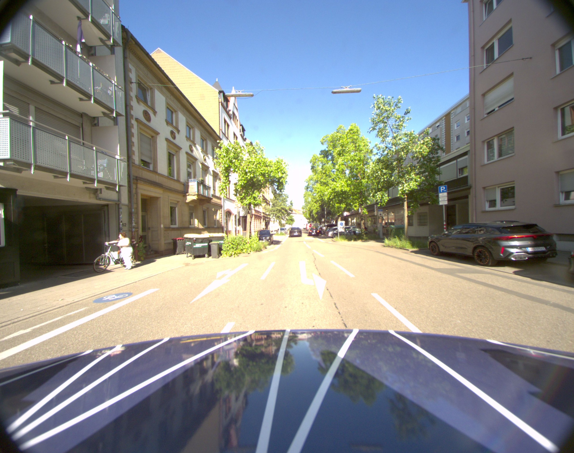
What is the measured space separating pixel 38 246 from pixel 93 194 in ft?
15.6

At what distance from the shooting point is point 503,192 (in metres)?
12.4

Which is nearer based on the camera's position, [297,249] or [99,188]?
[99,188]

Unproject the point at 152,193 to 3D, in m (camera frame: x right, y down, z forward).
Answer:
(-7.56, -1.98, 11.21)

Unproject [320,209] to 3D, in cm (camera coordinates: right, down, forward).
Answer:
(797, -475, 4926)

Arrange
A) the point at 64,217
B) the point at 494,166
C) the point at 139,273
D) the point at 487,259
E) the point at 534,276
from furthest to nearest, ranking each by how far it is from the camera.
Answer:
the point at 494,166
the point at 64,217
the point at 139,273
the point at 487,259
the point at 534,276

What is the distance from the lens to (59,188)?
6.94 m

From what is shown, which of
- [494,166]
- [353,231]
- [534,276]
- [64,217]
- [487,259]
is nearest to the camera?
[534,276]

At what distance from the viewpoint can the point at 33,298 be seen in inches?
209

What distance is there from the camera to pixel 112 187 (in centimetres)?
757

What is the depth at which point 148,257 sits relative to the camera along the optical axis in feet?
36.6

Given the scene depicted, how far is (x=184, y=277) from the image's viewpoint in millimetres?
7650

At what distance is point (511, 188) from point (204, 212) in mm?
20874

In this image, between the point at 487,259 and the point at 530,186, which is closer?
the point at 487,259

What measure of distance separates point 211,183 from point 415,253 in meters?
17.4

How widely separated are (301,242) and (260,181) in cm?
982

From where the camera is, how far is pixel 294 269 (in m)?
7.96

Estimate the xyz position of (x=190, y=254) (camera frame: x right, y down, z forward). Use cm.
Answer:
(-531, 142, 1094)

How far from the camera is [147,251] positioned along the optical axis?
38.7ft

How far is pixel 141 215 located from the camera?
11.1 m

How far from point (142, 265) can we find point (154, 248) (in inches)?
98.7

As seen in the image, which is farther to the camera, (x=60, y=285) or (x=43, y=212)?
(x=43, y=212)

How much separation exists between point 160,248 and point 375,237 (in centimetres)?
1910
